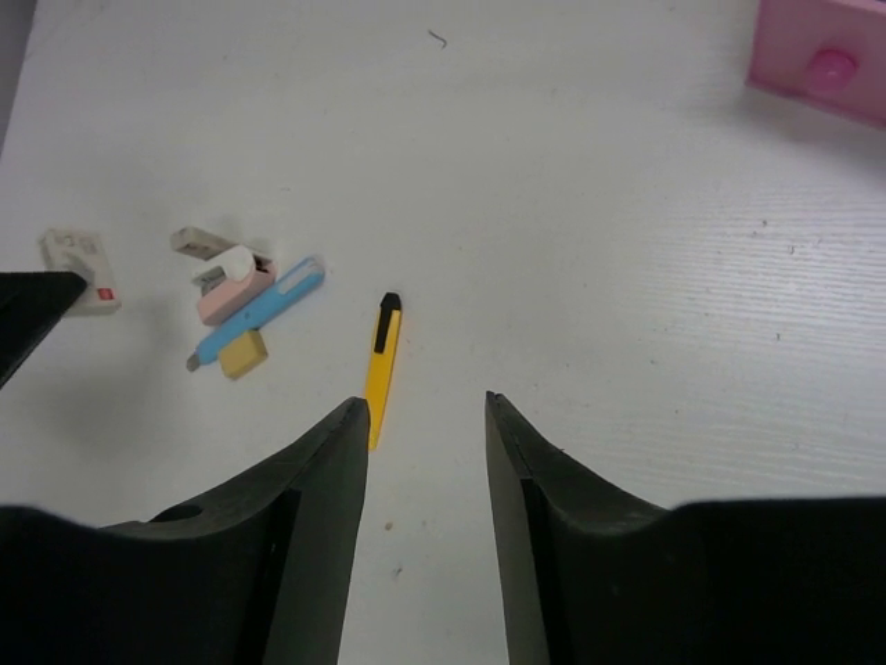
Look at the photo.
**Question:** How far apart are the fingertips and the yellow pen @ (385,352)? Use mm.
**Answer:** 200

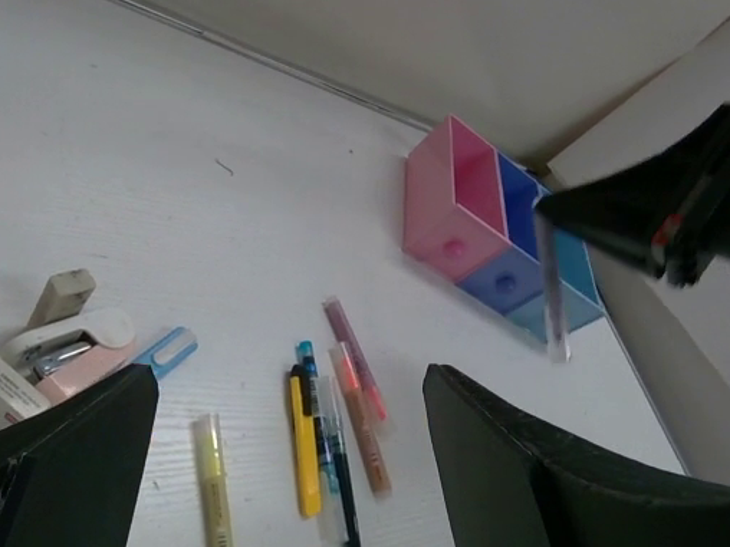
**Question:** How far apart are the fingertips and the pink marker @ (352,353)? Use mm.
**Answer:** 292

